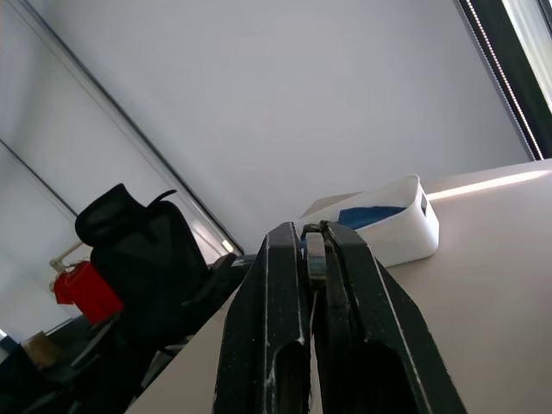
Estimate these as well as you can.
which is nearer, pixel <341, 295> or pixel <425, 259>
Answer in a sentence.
Pixel <341, 295> is closer to the camera.

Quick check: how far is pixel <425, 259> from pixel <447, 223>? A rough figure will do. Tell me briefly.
roughly 70 mm

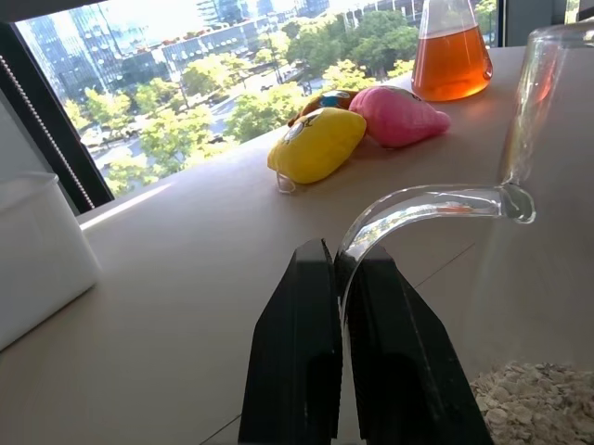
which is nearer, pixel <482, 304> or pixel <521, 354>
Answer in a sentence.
Pixel <521, 354> is closer to the camera.

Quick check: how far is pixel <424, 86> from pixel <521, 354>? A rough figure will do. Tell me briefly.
roughly 380 mm

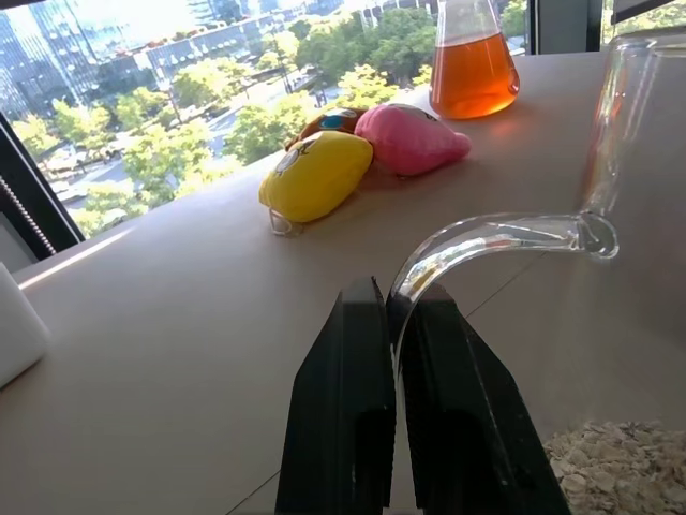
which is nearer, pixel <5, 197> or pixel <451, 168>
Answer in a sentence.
Pixel <451, 168> is closer to the camera.

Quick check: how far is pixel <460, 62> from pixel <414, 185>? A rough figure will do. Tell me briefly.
roughly 160 mm

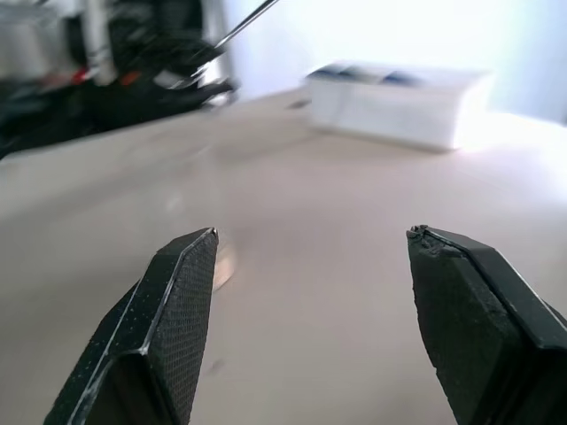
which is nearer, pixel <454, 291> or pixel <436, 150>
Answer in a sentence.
Pixel <454, 291> is closer to the camera.

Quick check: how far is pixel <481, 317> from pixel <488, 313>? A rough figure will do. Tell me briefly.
roughly 2 mm

